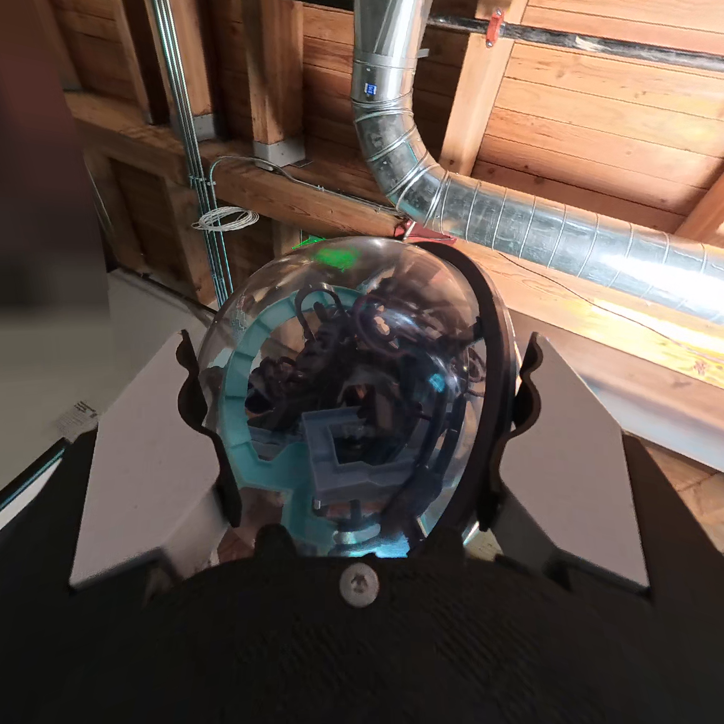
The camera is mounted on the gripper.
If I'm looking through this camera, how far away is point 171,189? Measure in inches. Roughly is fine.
114 inches.
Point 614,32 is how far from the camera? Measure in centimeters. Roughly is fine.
145 centimeters.
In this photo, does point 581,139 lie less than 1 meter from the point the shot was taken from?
No.
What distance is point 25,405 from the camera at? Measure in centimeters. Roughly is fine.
280 centimeters.
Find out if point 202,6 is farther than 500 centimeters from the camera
No.
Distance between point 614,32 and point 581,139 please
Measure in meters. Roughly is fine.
0.40 meters.
